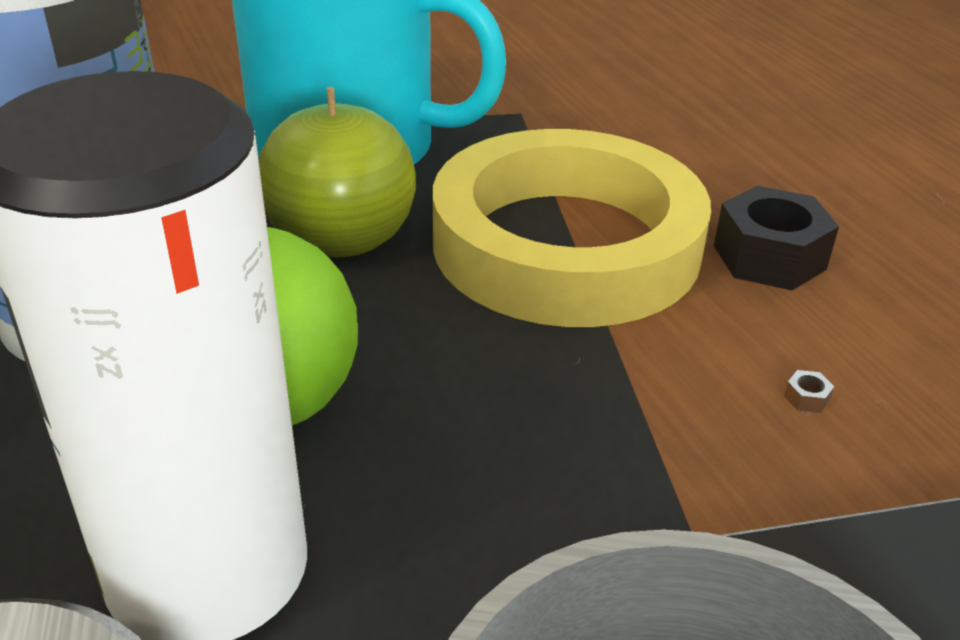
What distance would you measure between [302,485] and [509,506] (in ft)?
0.202

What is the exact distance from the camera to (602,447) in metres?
0.312

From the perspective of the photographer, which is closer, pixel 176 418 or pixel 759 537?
pixel 176 418

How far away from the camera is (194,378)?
199 millimetres

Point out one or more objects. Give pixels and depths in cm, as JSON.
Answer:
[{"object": "mug", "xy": [358, 62], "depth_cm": 40.4}]

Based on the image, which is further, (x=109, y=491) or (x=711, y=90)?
(x=711, y=90)

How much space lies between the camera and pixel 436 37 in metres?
0.568

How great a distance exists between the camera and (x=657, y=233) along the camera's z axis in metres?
0.366

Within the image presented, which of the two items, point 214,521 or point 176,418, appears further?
point 214,521

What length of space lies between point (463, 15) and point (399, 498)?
210 millimetres

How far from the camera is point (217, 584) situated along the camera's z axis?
0.773ft

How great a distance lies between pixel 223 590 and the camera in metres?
0.238

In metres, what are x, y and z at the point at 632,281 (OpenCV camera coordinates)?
(0.053, -0.013, 0.352)

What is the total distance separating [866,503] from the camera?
29.7 centimetres

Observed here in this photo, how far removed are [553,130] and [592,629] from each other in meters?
0.305

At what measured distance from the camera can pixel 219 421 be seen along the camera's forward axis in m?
0.209

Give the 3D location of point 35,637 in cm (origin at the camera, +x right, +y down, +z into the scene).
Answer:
(-9.5, 6.8, 21.4)

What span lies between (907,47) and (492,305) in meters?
0.350
